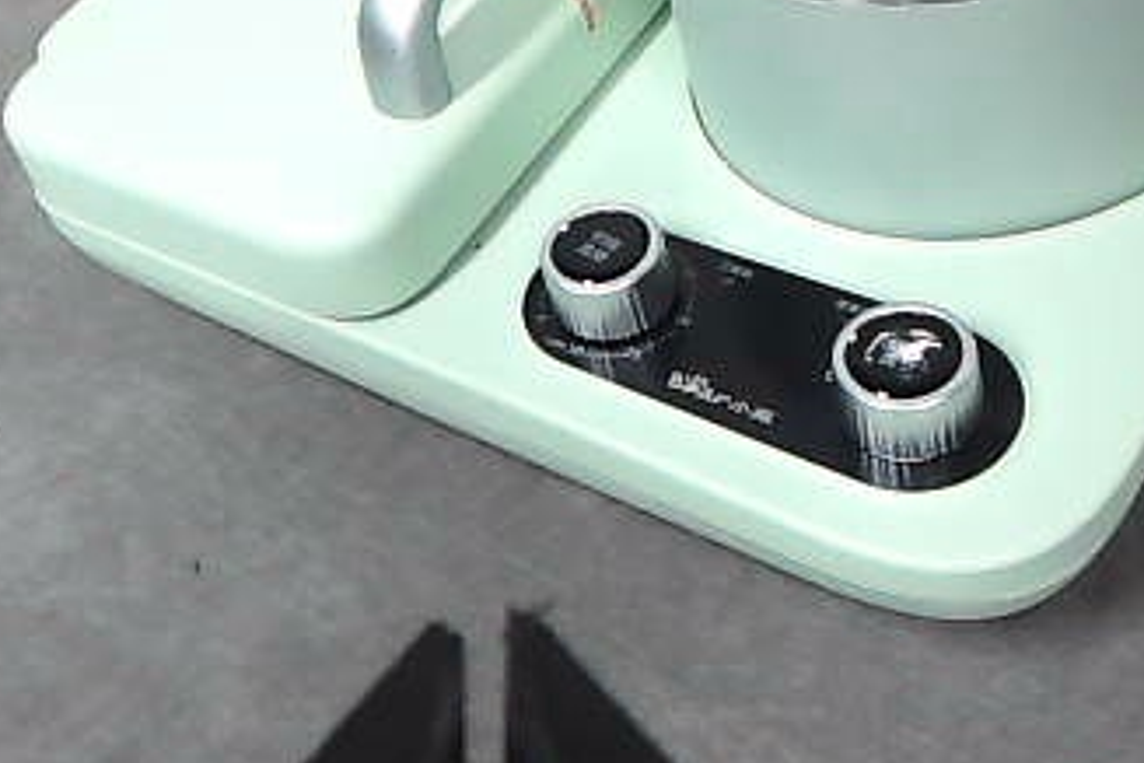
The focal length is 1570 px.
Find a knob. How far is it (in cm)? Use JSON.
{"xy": [911, 379], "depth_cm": 36.2}
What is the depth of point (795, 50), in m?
0.381
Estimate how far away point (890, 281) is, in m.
0.403
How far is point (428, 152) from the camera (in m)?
0.433
